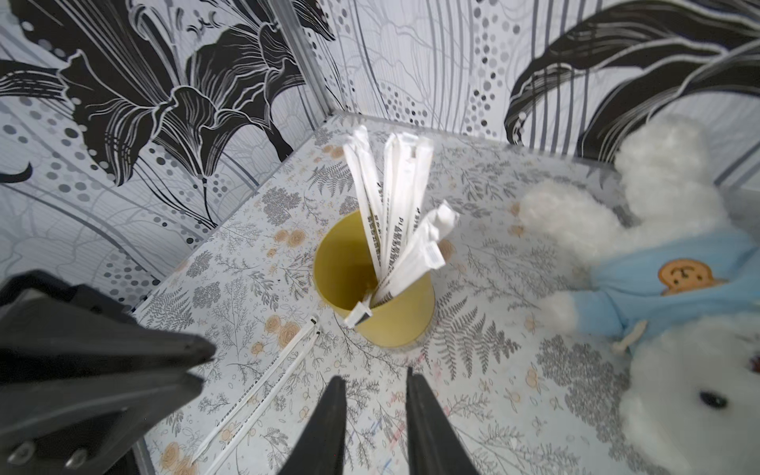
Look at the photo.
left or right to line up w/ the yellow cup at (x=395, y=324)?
Right

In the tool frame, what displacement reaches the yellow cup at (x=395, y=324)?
Right 1.7 cm, then down 10.2 cm, then forward 13.8 cm

